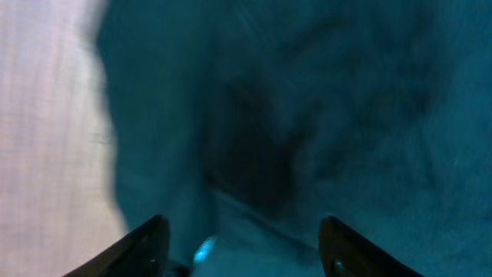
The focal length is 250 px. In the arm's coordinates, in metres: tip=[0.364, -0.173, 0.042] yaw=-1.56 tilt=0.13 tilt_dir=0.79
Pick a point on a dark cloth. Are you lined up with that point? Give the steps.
Dark cloth: pixel (300, 108)
Where the gripper would land: (251, 172)
Gap right in the picture ≈ 0.023 m
Gap up in the picture ≈ 0.037 m
Picture right, in the arm's axes = (cos(yaw), sin(yaw)) = (cos(-1.56), sin(-1.56)) = (0.011, -1.000)
Picture up, in the arm's axes = (-sin(yaw), cos(yaw)) = (1.000, 0.011)
Move = gap right × picture right + gap up × picture up = 0.023 × (0.011, -1.000) + 0.037 × (1.000, 0.011) = (0.037, -0.023) m
Target = tip + move = (0.364, -0.173) + (0.037, -0.023) = (0.401, -0.196) m
Distance to move = √(0.037² + (-0.023)²) = 0.044 m
Lined up (within 0.02 m)? 0.044 ≥ 0.02, so no
